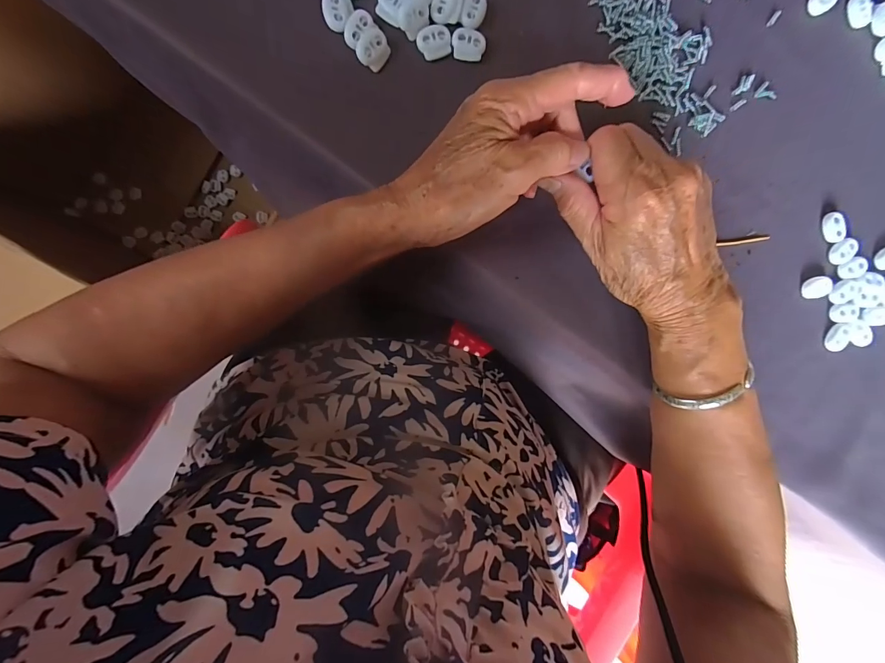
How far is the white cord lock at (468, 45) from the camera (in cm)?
26.0
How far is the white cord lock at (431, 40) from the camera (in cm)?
25.8
